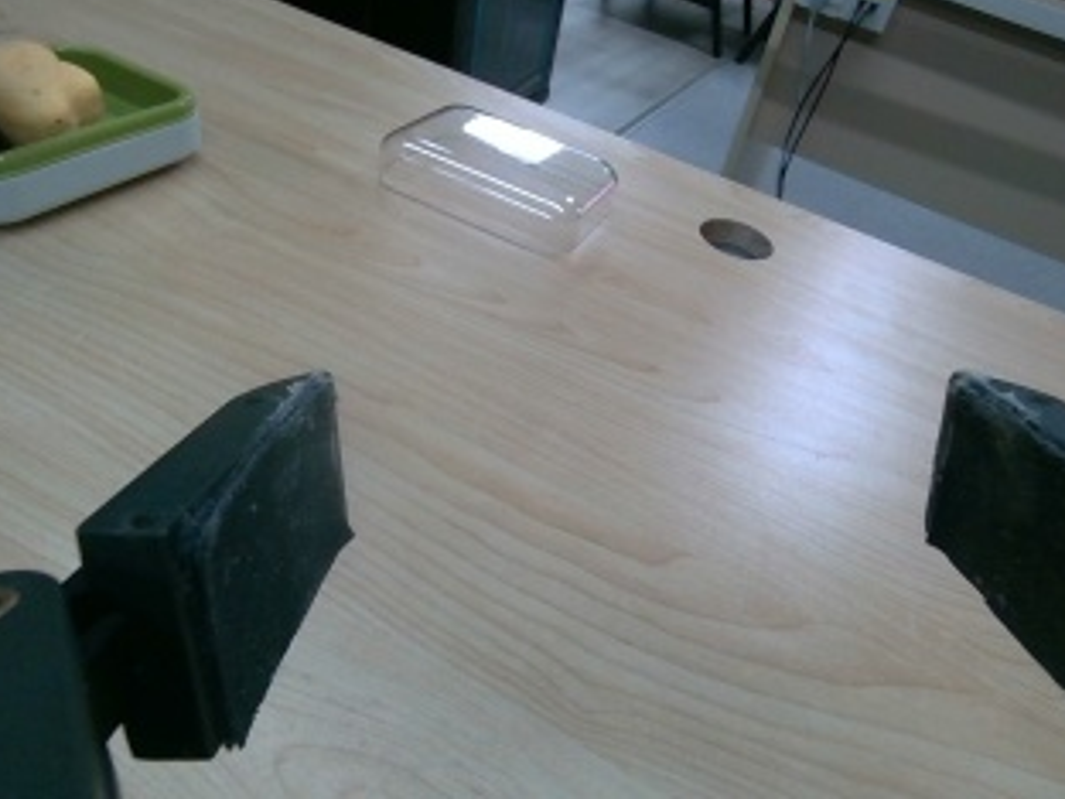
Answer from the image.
the lid seen at 503,175 to the soap seen at 18,83 straight line - 227 mm
length of the lid seen at 503,175 - 134 mm
